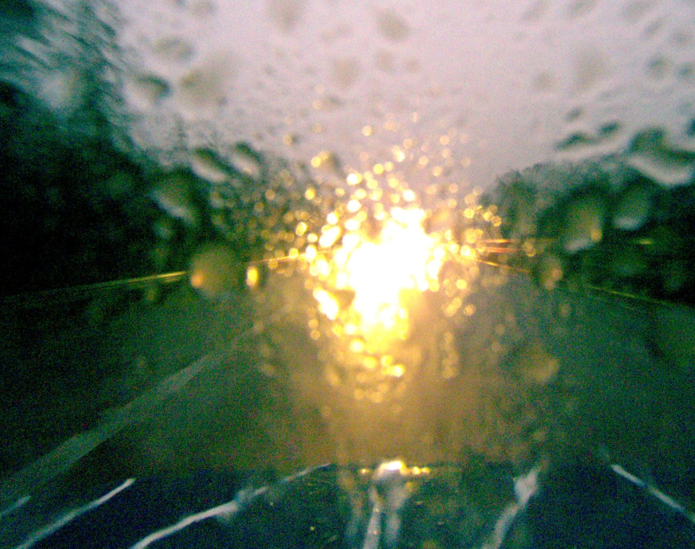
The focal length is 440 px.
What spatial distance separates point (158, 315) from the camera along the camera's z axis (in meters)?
11.4

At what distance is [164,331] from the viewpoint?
30.3 feet

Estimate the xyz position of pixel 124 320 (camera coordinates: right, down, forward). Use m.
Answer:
(-5.12, 1.01, 10.90)

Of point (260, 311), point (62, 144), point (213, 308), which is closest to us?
point (260, 311)

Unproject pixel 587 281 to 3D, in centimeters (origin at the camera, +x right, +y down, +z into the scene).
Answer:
(720, 21, 1252)

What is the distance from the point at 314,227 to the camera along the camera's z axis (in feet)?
196

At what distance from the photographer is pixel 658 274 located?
10.1 metres

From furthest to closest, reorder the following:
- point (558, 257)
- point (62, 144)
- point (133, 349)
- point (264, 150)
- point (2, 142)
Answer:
1. point (264, 150)
2. point (62, 144)
3. point (2, 142)
4. point (558, 257)
5. point (133, 349)

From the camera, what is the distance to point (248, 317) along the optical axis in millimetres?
10412

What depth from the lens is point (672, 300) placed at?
356 inches

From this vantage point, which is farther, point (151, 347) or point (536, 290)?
point (536, 290)

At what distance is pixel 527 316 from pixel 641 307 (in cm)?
285

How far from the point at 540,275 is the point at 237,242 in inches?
850

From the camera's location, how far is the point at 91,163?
33.0 metres

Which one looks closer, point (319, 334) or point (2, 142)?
point (319, 334)

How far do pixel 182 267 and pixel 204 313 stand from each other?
506 inches

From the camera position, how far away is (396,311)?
993 centimetres

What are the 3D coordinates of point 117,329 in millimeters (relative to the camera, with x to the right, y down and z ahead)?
(-4766, 1107, 9863)

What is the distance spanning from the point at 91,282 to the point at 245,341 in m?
11.9

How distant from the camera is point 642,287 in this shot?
9.97 m

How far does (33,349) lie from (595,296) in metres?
12.6

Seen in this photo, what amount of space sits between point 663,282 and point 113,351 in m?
13.2

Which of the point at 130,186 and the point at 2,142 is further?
the point at 130,186
